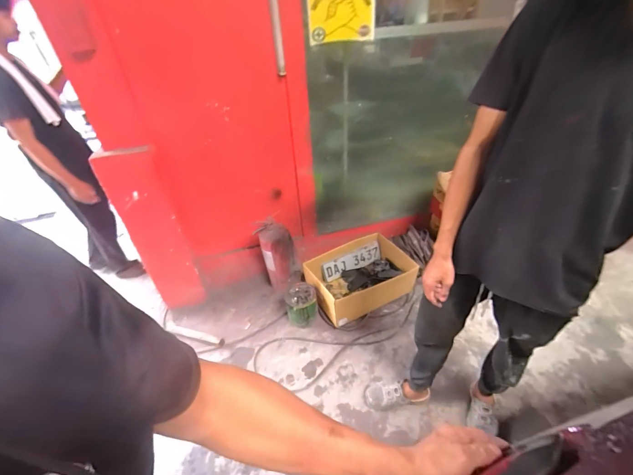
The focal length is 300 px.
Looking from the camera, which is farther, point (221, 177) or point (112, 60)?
point (221, 177)

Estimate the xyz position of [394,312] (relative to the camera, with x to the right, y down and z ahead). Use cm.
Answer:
(41.4, 39.7, 155.8)

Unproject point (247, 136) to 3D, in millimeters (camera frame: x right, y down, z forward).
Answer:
(-320, -463, 1358)

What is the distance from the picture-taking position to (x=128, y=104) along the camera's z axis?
108.9 centimetres

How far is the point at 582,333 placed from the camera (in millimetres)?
1432

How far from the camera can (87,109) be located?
1.075m

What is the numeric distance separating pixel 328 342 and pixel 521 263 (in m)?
0.979

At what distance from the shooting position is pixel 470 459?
343 millimetres

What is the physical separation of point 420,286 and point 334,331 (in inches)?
21.70

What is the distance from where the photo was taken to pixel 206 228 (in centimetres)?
148.2

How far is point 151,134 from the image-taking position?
1187 mm

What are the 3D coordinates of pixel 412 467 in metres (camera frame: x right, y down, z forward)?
(0.108, 0.260, 0.334)

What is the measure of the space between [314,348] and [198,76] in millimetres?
1279

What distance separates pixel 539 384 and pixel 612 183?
3.690ft

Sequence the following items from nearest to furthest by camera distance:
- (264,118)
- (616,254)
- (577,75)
(577,75)
(264,118)
(616,254)

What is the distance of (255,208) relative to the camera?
1.574 metres

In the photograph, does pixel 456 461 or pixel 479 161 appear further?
pixel 479 161

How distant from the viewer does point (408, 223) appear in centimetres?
185.0

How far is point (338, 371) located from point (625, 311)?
5.149ft

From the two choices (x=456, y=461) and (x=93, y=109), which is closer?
(x=456, y=461)

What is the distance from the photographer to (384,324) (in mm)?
1509

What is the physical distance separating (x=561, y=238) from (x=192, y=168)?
1.339 meters

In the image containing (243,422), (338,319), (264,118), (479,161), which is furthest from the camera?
(338,319)
